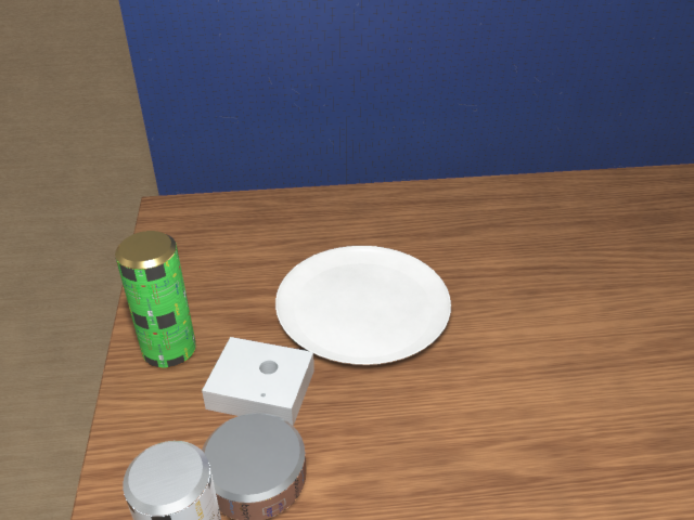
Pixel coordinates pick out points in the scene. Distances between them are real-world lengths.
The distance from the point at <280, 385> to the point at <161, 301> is 131 millimetres.
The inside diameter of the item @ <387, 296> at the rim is 183 millimetres.
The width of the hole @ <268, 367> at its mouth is 18 millimetres.
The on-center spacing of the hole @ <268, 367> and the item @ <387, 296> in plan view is 140 millimetres.
